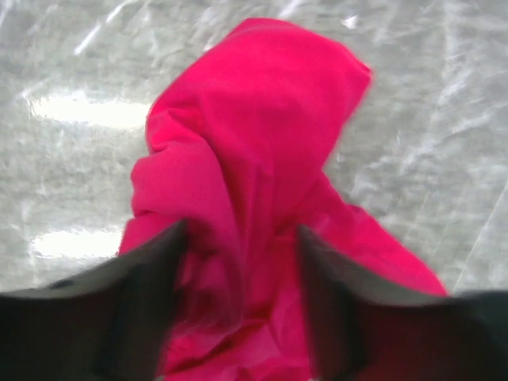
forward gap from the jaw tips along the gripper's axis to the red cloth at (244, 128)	64 mm.
